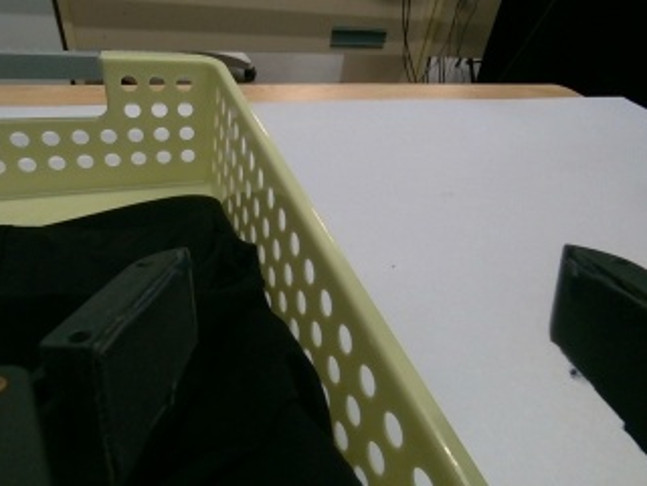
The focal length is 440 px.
Please tell me whether point x=342, y=25 or the black cloth at x=19, y=274 is farther from the camera.
point x=342, y=25
For the log: distance between the black cloth at x=19, y=274 and the basket wall at x=302, y=252? I need it in cm. A rough figure will do.
12 cm
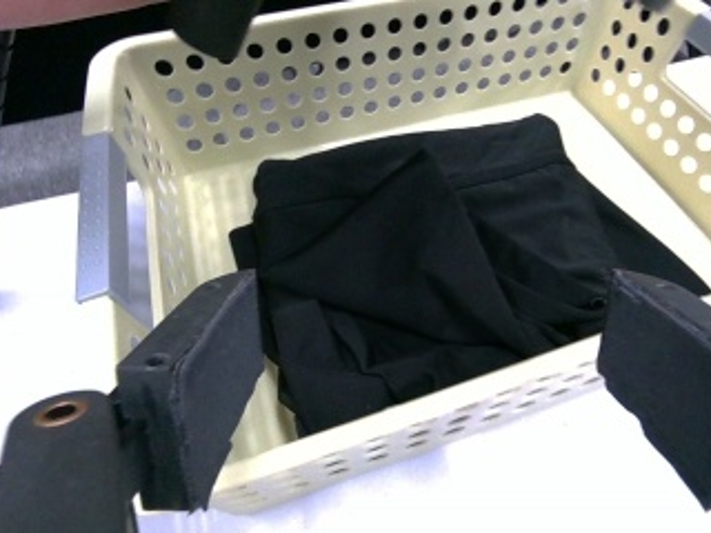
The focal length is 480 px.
Please tell me whether the folded black cloth at x=418, y=247 or the pale yellow perforated basket at x=698, y=167 is farther from the camera.
the pale yellow perforated basket
For the log: distance between the pale yellow perforated basket at x=698, y=167 and the folded black cloth at x=418, y=247? I need it in cm. A rough figure will do.
17 cm
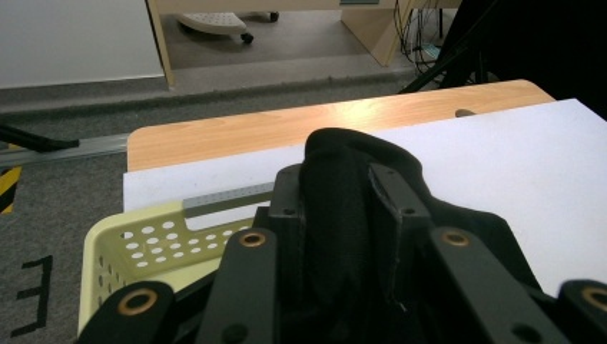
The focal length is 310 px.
Please tell me whether point x=57, y=205 or the basket at x=145, y=244 is farther from the camera.
point x=57, y=205
For the log: distance between the basket at x=145, y=244 and point x=337, y=255? I need it in cm. A rough figure will do.
22 cm
